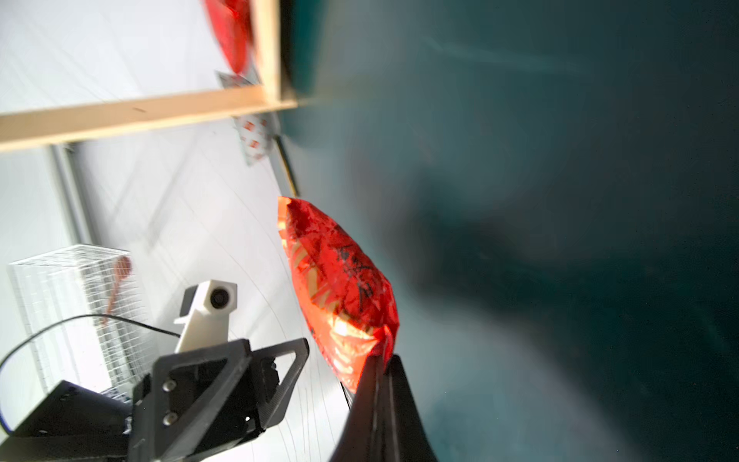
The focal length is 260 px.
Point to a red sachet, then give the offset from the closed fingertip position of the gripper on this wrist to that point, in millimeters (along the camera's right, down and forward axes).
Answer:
(339,276), offset (-14, -33, -1)

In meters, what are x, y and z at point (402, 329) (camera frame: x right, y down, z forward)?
(0.017, 0.062, 0.164)

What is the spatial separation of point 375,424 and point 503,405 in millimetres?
59

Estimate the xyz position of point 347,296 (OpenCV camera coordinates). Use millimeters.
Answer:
(-10, 23, 89)

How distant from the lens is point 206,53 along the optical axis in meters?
0.535

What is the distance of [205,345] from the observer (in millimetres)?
233

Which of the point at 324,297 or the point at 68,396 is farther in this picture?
the point at 68,396

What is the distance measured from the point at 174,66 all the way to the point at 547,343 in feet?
2.435

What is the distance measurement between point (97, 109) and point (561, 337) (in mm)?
293

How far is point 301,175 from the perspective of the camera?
31.3 centimetres

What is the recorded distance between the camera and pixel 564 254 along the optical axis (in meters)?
0.062

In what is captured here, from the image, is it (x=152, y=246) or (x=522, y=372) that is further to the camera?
(x=152, y=246)

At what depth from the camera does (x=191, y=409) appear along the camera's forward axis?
185mm

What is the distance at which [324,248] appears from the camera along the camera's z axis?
0.332 ft

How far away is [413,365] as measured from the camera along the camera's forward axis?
0.163 metres

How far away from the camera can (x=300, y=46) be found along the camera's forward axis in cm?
19.5

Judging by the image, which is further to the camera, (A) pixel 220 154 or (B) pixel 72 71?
(A) pixel 220 154

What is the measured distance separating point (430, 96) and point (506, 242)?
5.0 centimetres
